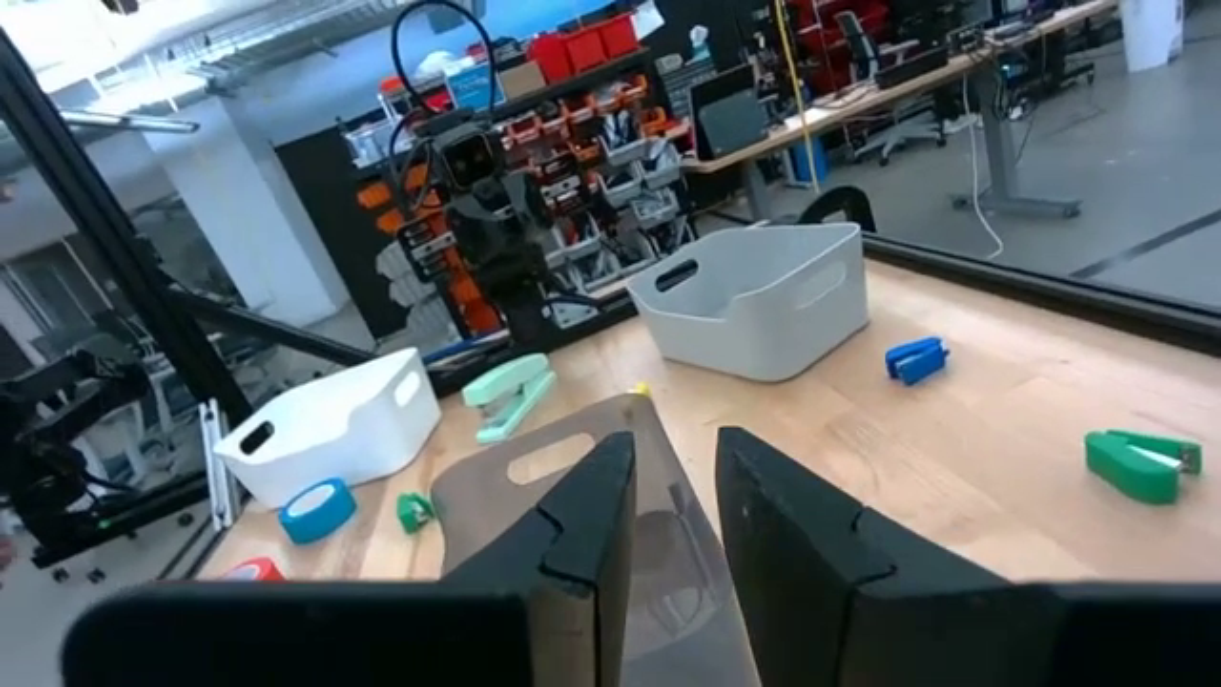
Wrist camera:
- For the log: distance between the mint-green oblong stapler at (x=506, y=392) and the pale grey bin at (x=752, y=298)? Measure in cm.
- 26.4 cm
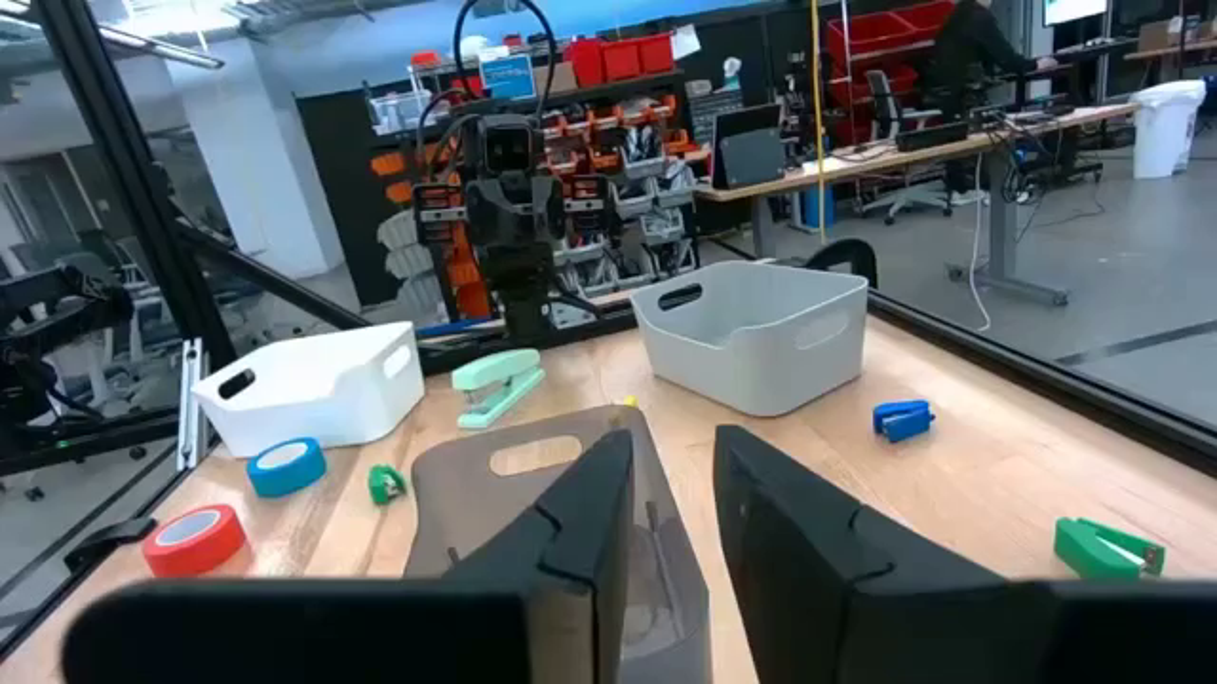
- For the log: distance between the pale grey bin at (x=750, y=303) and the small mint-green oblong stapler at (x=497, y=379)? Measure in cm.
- 28.4 cm
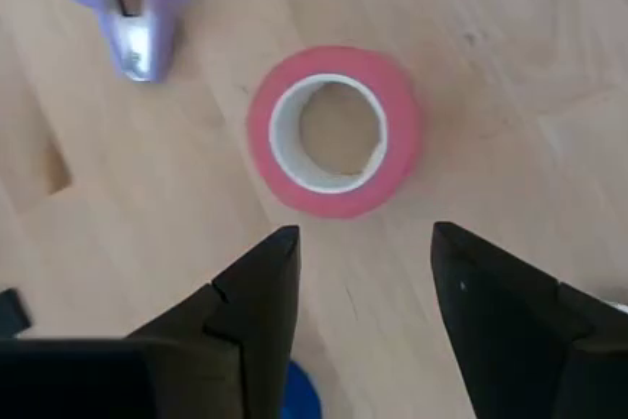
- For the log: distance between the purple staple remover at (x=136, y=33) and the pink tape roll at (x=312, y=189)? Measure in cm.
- 10.0 cm
